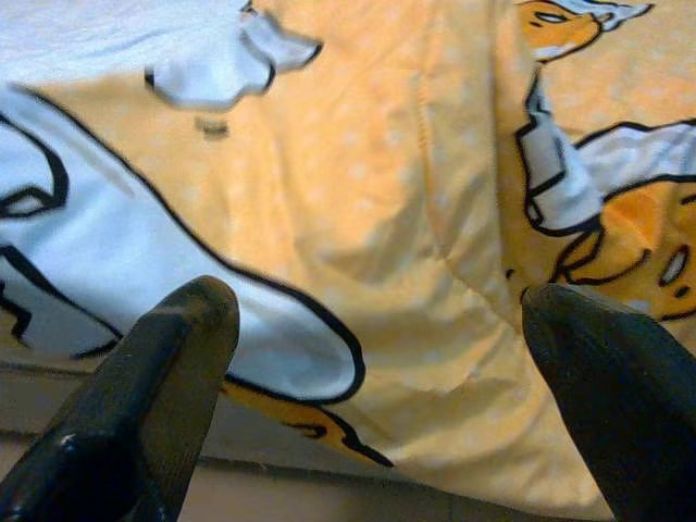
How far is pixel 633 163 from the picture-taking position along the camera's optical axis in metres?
0.293

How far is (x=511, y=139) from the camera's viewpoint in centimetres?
27.7

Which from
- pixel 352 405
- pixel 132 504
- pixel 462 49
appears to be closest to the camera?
pixel 132 504

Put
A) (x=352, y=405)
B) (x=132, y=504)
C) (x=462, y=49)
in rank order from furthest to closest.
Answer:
(x=462, y=49) > (x=352, y=405) > (x=132, y=504)

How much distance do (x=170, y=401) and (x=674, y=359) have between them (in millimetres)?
76

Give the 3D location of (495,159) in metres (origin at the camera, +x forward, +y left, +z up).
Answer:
(0.277, -0.095, 0.063)

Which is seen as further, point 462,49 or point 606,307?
point 462,49

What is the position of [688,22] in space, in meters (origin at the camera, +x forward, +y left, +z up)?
(0.378, -0.296, 0.204)

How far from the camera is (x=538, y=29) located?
0.385 meters

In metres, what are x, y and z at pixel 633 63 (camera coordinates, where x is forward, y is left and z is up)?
(0.338, -0.223, 0.151)

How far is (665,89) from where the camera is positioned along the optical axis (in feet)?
1.030

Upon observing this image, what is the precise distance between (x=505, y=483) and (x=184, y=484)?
26.6 centimetres

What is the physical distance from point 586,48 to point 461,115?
0.176 m

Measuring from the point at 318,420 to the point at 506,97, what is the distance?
0.734 feet

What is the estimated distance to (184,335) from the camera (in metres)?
0.074

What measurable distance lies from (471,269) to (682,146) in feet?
0.571

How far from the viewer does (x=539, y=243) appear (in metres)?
0.291

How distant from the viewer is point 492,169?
272 mm

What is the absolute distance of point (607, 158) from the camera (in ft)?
0.962

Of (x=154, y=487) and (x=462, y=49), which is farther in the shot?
(x=462, y=49)

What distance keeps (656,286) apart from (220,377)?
1.069ft

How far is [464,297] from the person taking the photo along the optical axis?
26.1cm

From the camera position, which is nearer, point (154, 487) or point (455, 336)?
point (154, 487)
